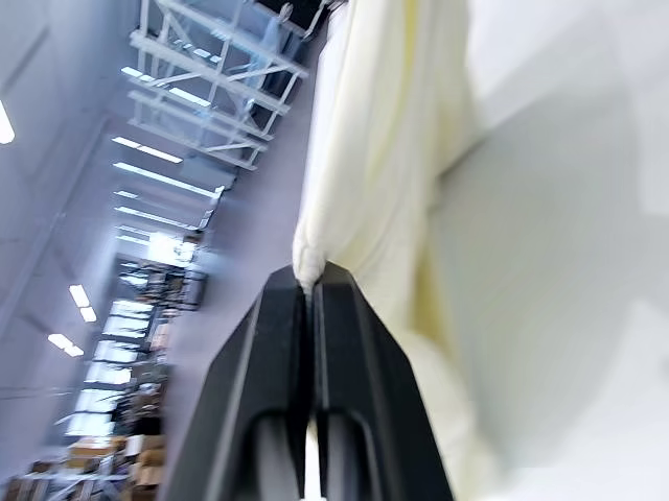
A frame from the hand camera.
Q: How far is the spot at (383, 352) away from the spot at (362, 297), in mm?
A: around 14 mm
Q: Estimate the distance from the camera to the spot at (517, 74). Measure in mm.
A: around 277 mm
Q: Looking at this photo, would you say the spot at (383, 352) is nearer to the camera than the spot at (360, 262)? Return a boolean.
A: true
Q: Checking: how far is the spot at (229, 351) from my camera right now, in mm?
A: around 62 mm
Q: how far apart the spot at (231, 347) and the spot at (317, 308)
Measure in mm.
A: around 19 mm
